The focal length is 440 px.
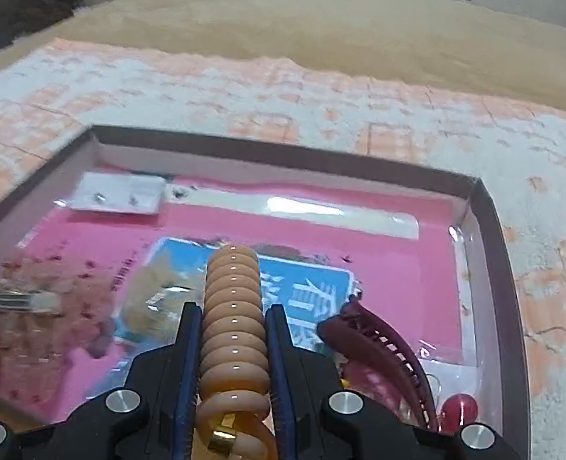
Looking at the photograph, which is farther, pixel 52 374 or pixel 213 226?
pixel 213 226

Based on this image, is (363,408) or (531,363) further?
(531,363)

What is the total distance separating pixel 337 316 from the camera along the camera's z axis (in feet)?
0.667

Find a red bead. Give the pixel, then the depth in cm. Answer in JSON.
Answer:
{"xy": [457, 407], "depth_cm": 16.7}

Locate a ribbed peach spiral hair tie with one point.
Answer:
[233, 311]

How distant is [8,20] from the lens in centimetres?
127.6

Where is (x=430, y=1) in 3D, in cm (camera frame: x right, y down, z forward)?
(49.8, -72.4, 121.9)

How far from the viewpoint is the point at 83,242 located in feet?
0.872

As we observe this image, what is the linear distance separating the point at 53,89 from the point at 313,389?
1.769 feet

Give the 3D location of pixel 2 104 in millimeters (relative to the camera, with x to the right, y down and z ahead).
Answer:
(-347, -155, 447)

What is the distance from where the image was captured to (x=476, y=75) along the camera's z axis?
0.599m

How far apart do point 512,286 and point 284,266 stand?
13.1 centimetres

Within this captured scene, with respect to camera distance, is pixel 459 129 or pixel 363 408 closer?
pixel 363 408

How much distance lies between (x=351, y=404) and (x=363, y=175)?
23.6cm

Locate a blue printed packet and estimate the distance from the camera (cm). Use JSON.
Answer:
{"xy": [308, 290], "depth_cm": 24.2}

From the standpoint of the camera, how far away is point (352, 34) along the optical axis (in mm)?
735

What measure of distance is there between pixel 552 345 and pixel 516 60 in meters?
0.708

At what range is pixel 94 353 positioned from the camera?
0.201 meters

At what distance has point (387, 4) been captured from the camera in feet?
3.577

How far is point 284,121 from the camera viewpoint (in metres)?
0.410
